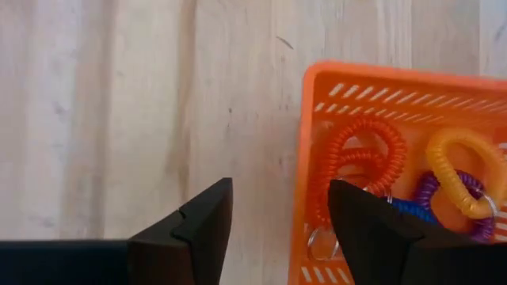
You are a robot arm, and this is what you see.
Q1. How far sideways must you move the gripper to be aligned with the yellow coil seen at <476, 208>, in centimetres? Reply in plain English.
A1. In the left-right direction, the yellow coil seen at <476, 208> is displaced from the claw by 11.1 centimetres right.

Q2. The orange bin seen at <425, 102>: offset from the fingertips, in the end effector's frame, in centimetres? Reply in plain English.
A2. Measured from the fingertips in the gripper frame, the orange bin seen at <425, 102> lies 7.4 centimetres right, 3.1 centimetres up and 3.0 centimetres forward.

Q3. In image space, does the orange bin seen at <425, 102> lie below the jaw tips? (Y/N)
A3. N.

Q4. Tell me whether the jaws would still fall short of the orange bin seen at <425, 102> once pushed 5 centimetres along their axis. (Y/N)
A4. N

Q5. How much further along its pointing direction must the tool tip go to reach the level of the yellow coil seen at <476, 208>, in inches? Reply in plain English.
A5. Along the tool axis, the yellow coil seen at <476, 208> sits beyond the tool tip by 0.9 inches.

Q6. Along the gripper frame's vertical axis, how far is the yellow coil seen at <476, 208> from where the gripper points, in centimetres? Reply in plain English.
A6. The up/down move of the end effector in its own frame that lines it up with the yellow coil seen at <476, 208> is 2.6 centimetres down.

